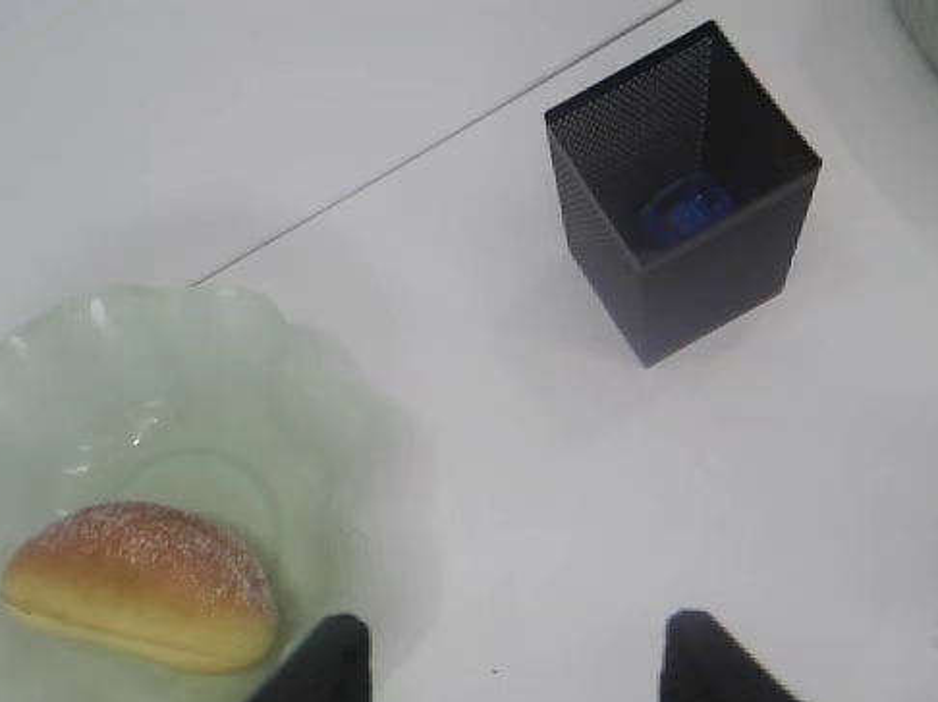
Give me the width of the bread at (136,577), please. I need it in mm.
58 mm.
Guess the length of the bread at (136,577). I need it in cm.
10.5 cm.
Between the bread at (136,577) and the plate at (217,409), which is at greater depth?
The plate.
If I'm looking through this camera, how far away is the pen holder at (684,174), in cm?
43.1 cm.
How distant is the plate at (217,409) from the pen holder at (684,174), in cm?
24.0 cm.
